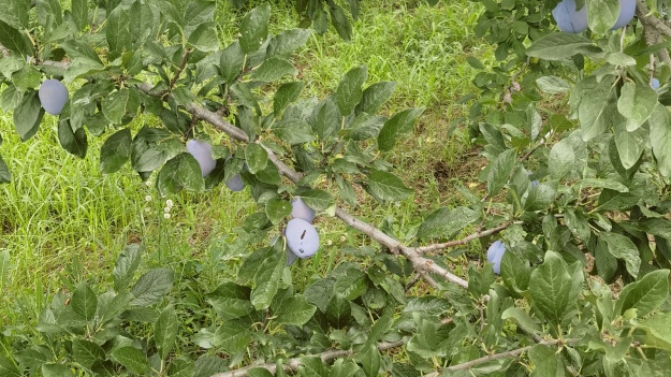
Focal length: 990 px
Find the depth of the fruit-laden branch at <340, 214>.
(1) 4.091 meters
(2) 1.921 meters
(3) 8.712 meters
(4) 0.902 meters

4

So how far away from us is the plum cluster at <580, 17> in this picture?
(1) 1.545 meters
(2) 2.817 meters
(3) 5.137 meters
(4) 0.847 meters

4

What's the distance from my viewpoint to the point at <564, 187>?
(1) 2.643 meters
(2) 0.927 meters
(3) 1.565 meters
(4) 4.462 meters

2

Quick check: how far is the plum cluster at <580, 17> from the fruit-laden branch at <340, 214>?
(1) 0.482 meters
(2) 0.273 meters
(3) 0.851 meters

2

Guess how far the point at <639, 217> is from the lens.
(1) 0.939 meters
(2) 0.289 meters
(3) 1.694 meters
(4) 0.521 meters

1

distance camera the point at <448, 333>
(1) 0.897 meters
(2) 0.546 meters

1

